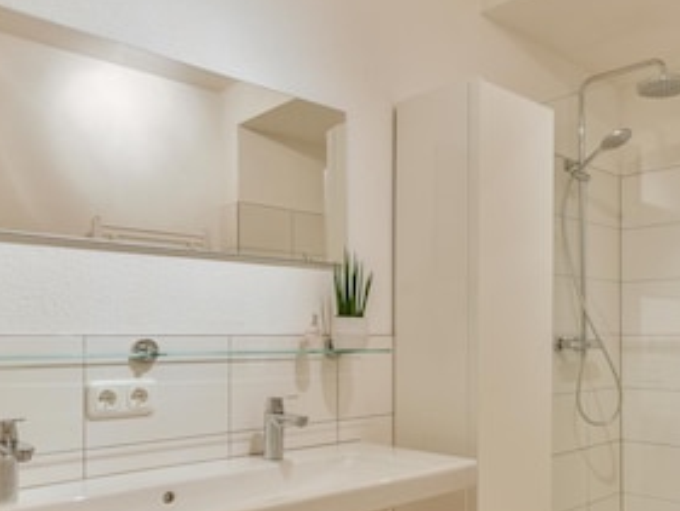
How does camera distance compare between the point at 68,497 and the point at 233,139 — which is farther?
the point at 233,139

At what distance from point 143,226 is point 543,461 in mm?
1349

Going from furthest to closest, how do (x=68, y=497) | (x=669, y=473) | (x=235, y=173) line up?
(x=669, y=473) > (x=235, y=173) > (x=68, y=497)

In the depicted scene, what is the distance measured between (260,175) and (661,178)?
146 centimetres

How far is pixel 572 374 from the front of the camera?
2273 millimetres

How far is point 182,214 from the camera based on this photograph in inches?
67.5

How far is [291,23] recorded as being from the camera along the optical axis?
77.8 inches

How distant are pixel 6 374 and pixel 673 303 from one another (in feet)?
6.71

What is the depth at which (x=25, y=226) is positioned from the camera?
1.49 meters

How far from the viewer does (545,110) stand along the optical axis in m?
2.13

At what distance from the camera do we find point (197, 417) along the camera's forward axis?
1665 mm

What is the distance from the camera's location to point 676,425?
2.24 m

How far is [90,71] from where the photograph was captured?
163 cm

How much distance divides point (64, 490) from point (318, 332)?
29.4 inches

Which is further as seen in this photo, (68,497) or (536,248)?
(536,248)

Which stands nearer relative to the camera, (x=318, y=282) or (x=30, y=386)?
(x=30, y=386)

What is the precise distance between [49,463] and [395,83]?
1459 mm

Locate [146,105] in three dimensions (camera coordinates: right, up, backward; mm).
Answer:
(-441, 339, -1695)

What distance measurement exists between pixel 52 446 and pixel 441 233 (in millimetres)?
1143

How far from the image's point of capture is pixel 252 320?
179cm

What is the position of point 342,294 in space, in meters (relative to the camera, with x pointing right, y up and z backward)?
(0.01, -0.12, -1.91)

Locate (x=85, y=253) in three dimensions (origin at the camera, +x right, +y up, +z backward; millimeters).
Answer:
(-547, -5, -1565)

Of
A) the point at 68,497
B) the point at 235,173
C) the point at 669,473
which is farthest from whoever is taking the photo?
the point at 669,473
